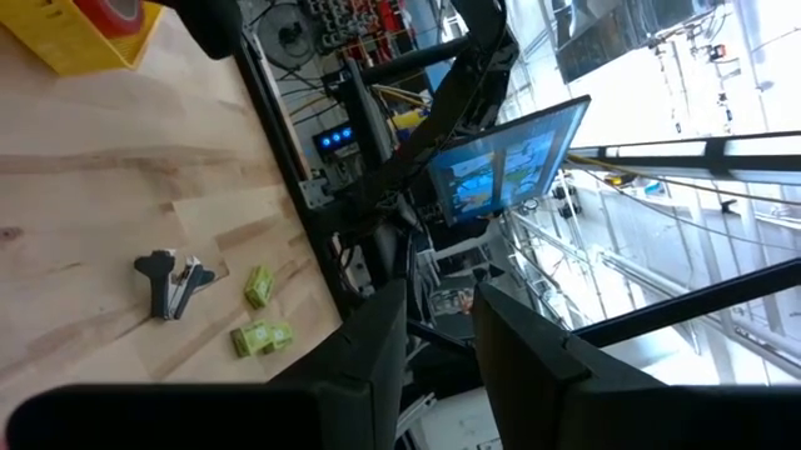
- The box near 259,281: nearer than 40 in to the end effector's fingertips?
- Yes.
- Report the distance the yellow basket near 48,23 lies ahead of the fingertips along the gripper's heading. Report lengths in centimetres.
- Approximately 21.6 cm.
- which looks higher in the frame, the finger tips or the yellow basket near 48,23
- The yellow basket near 48,23.
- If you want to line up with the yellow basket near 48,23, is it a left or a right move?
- Left.
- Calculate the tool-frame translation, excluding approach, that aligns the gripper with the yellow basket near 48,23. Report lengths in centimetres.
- 25.9 cm left, 9.5 cm up.
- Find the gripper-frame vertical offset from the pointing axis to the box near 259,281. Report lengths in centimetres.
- 16.8 cm down.
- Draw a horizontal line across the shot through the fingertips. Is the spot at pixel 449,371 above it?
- No.
